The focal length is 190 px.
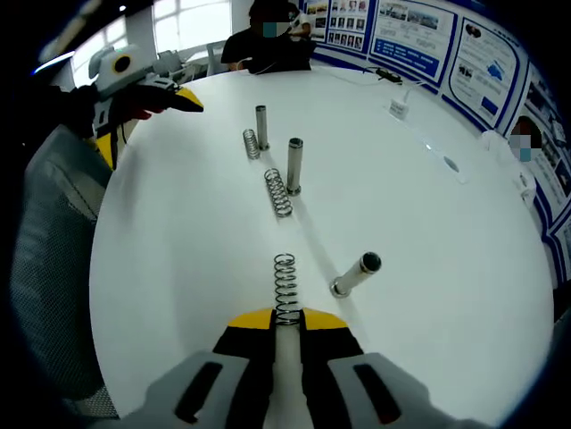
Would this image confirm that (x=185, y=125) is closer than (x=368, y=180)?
No

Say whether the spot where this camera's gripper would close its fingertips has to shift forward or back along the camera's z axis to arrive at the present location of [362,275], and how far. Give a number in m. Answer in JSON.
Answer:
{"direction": "back", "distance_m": 0.035}

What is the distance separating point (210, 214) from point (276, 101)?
278 mm

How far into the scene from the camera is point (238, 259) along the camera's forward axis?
0.474 feet

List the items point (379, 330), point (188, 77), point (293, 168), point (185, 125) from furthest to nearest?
point (188, 77) > point (185, 125) > point (293, 168) > point (379, 330)

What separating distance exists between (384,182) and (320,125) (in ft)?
0.451

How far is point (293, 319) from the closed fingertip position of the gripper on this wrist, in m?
0.009

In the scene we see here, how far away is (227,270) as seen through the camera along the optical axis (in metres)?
0.139

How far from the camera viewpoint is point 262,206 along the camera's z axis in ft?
0.568

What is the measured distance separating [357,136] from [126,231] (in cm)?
33.5

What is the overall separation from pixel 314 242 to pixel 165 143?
27.5 cm

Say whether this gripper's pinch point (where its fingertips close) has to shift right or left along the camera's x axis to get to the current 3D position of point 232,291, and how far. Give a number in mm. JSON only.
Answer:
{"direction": "left", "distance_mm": 46}

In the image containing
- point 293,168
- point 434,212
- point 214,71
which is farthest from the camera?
point 214,71

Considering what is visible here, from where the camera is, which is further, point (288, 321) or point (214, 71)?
point (214, 71)

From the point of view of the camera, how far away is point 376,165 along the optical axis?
0.713ft

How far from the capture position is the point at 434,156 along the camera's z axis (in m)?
0.256

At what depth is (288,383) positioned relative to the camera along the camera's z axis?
0.094 metres

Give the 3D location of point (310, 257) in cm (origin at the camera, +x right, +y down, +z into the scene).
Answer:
(1.8, 2.9, 14.8)

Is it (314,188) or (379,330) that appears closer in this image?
(379,330)

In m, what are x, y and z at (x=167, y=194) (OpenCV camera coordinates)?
(-0.136, -0.030, 0.179)

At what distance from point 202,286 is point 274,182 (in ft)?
0.393

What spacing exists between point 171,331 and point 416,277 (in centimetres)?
21.2

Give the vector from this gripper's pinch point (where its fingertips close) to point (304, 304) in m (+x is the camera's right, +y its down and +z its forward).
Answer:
(0.008, -0.002, 0.002)

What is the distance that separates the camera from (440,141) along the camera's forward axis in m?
0.301

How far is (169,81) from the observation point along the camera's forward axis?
0.532 ft

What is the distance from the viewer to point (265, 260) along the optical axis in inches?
5.72

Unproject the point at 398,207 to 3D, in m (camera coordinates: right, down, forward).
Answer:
(0.120, -0.015, 0.181)
